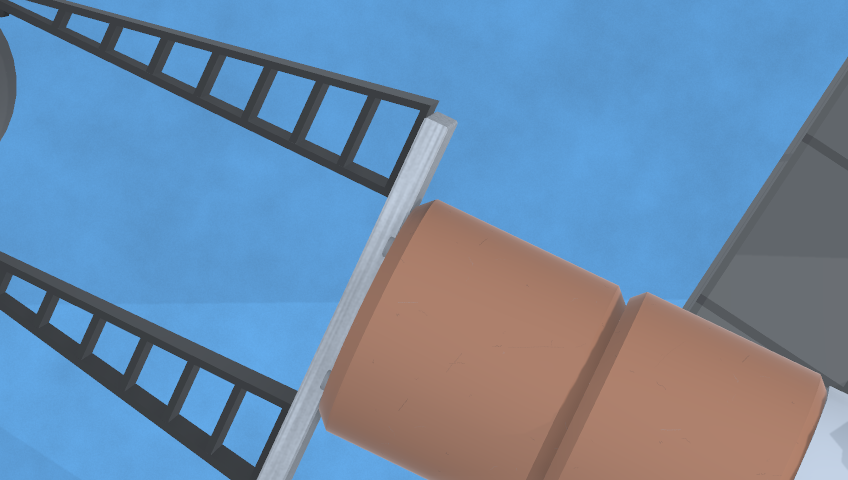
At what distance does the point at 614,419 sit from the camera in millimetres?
737

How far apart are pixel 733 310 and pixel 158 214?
0.977 meters

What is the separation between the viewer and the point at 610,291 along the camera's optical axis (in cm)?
75.8

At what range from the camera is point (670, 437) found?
73.6cm

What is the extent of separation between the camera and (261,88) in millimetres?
763

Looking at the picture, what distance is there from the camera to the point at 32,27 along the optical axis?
188.4 centimetres

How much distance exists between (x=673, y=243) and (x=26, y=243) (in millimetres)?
367

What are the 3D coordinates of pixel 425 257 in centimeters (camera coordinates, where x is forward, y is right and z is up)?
(74.7, 0.0, -0.4)

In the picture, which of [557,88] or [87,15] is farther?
[557,88]

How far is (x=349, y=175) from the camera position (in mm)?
761

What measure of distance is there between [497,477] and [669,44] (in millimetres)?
1154

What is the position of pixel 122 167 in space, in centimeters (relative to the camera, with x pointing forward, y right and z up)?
(188.5, -17.1, 4.1)

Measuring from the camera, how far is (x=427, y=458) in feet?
2.471

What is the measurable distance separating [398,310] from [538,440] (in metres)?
0.043

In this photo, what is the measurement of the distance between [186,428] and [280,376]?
1.108 metres

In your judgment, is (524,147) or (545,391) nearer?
(545,391)

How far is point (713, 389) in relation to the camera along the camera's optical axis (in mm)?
741

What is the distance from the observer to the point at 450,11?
188.4 centimetres

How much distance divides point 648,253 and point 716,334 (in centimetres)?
113.2

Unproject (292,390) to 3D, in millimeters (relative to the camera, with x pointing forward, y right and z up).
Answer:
(782, -31, -35)
